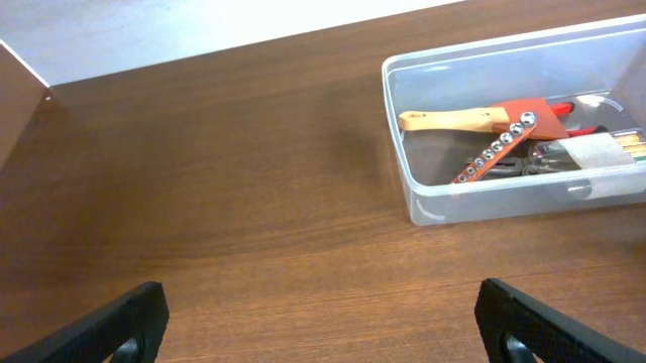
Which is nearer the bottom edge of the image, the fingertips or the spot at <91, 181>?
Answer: the fingertips
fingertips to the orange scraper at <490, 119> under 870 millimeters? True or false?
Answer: true
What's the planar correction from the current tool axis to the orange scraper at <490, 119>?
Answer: right 201 millimeters, down 33 millimeters
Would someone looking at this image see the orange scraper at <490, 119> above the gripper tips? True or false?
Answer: true
